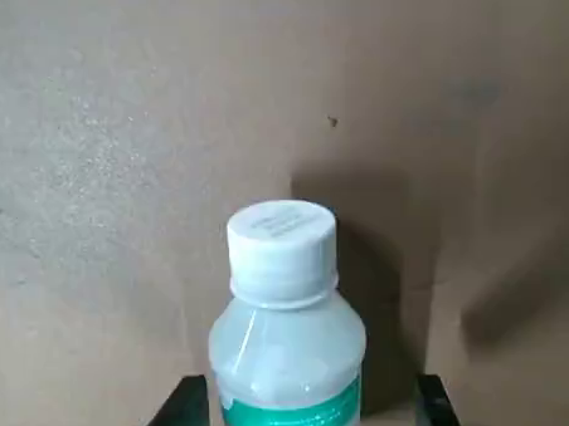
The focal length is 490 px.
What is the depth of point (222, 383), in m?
0.136
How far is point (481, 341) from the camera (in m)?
0.169
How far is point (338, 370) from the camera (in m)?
0.132
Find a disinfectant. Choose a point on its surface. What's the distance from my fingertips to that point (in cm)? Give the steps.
Where the fingertips would meet: at (314, 390), depth ≈ 15.6 cm
Disinfectant: at (287, 382), depth ≈ 12.7 cm
Forward = object depth - fingertip depth = 12.7 - 15.6 = -2.9 cm
Right of the fingertips ≈ -0.6 cm
Down from the fingertips ≈ -1.2 cm
Total distance = √(forward² + right² + down²) = √((-2.9)² + (-0.6)² + (-1.2)²) = 3.2 cm
